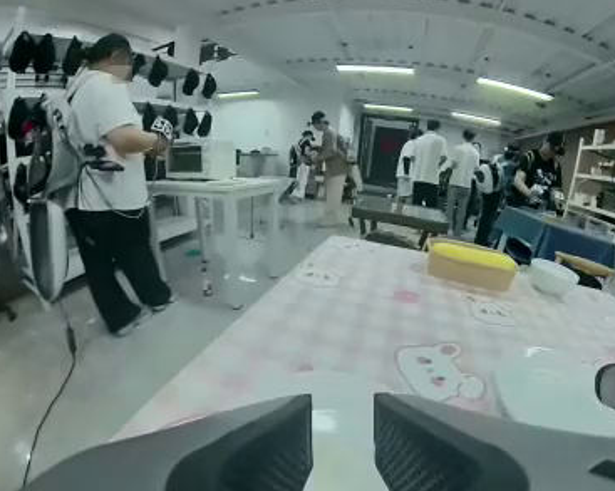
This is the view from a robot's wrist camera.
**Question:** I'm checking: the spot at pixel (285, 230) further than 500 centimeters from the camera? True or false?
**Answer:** false

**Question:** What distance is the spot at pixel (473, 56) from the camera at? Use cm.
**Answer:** 333.3 centimeters

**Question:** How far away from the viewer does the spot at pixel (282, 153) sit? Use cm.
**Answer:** 566.6 centimeters

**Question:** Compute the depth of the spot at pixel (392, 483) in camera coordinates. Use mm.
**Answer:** 75 millimeters

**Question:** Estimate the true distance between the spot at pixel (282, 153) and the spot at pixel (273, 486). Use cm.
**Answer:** 602.6 centimeters

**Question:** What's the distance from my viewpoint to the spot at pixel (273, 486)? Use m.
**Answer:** 0.070 meters

